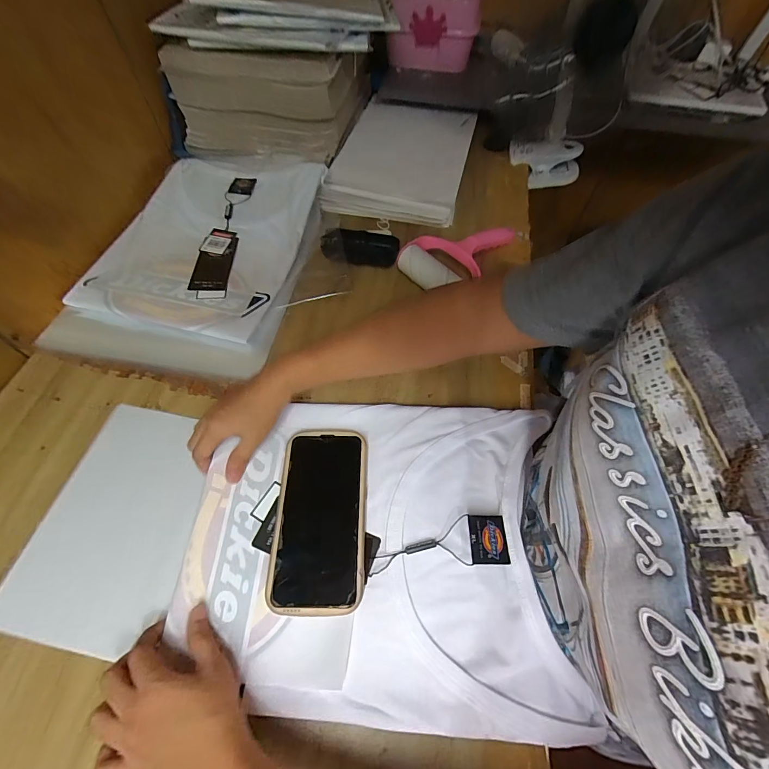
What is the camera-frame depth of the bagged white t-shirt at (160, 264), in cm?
52.1
